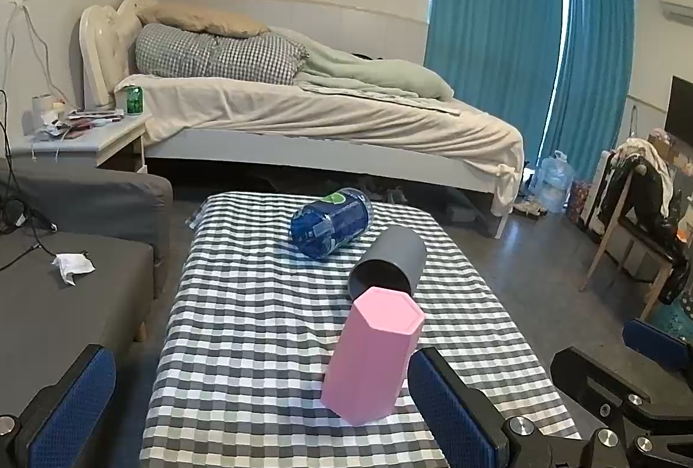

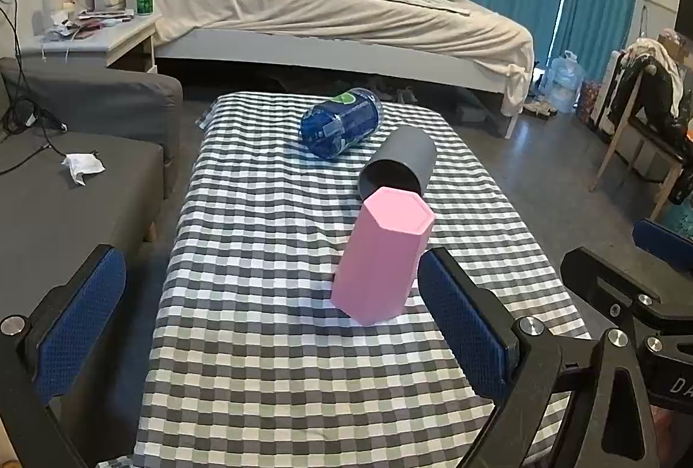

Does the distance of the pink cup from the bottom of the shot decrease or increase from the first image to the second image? increase
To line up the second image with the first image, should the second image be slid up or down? down
